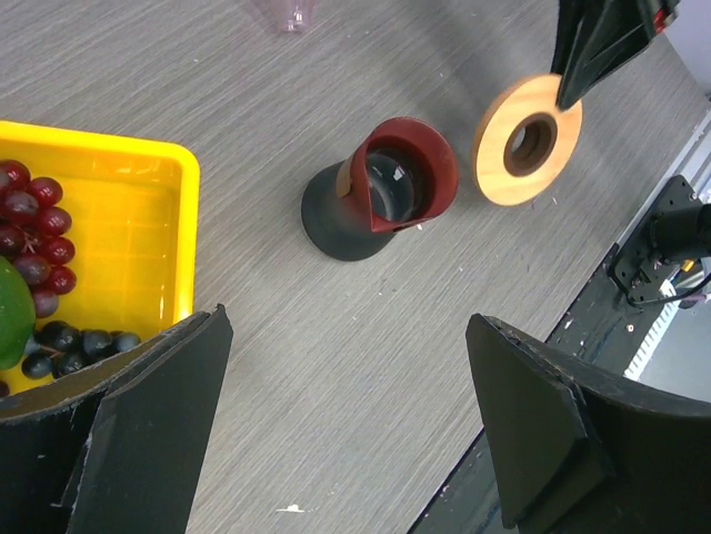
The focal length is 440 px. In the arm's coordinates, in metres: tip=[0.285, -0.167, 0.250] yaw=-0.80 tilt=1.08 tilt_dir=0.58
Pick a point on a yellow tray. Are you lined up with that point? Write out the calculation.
Yellow tray: pixel (131, 189)
Where the gripper would land if lowered vertically: (256, 335)
Gap right in the image ~ -0.103 m
Gap up in the image ~ 0.114 m
Image right, in the arm's axes = (cos(yaw), sin(yaw)) = (cos(-0.80), sin(-0.80)) = (0.697, -0.717)
Image up, in the arm's axes = (-sin(yaw), cos(yaw)) = (0.717, 0.697)
Move = gap right * image right + gap up * image up = -0.103 * (0.697, -0.717) + 0.114 * (0.717, 0.697) = (0.010, 0.153) m
Target = tip + move = (0.285, -0.167) + (0.010, 0.153) = (0.295, -0.014) m
Length of the move = sqrt(0.010**2 + 0.153**2) = 0.153 m
Lined up (within 0.02 m)? 0.153 >= 0.02, so no
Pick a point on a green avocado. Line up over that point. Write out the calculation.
Green avocado: pixel (16, 299)
Where the gripper would land if lowered vertically: (256, 335)
Gap right in the image ~ -0.148 m
Gap up in the image ~ 0.018 m
Image right, in the arm's axes = (cos(yaw), sin(yaw)) = (cos(-0.80), sin(-0.80)) = (0.697, -0.717)
Image up, in the arm's axes = (-sin(yaw), cos(yaw)) = (0.717, 0.697)
Move = gap right * image right + gap up * image up = -0.148 * (0.697, -0.717) + 0.018 * (0.717, 0.697) = (-0.090, 0.119) m
Target = tip + move = (0.285, -0.167) + (-0.090, 0.119) = (0.195, -0.048) m
Length of the move = sqrt((-0.090)**2 + 0.119**2) = 0.149 m
Lined up before the move (within 0.02 m)? 0.149 >= 0.02, so no
